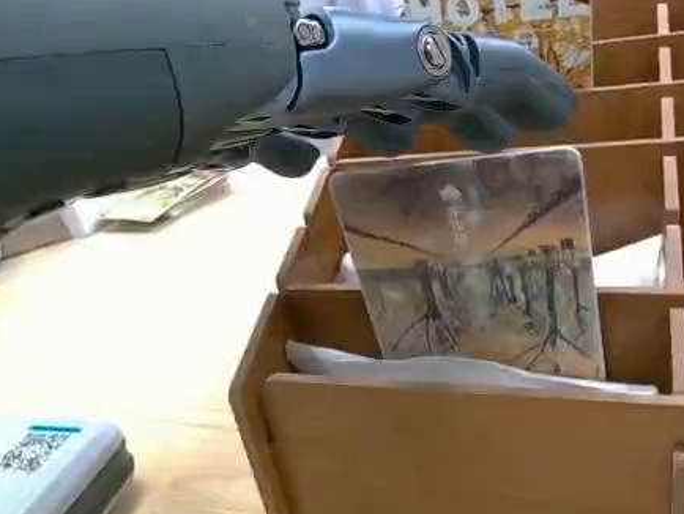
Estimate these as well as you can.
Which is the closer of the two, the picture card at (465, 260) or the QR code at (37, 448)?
the picture card
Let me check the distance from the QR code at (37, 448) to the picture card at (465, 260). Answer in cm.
roughly 16.3 cm
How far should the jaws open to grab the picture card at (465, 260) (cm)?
roughly 5.2 cm
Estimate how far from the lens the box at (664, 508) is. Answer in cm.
roughly 14.2 cm
